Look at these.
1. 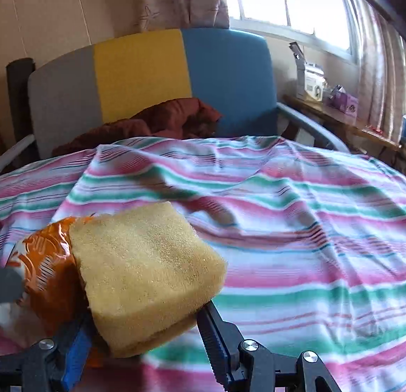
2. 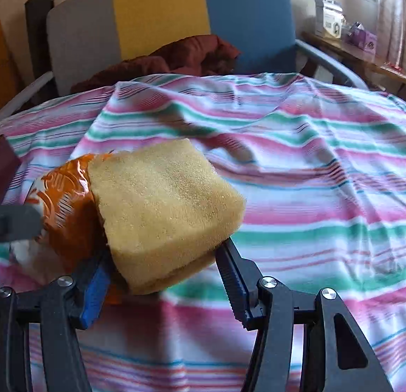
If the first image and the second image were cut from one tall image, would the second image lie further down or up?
down
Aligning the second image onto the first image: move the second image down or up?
down
